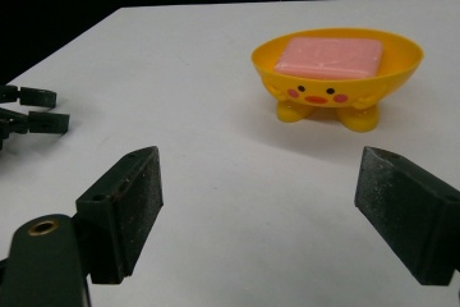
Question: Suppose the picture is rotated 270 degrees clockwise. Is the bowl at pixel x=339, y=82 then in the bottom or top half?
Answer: top

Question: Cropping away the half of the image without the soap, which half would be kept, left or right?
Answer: right

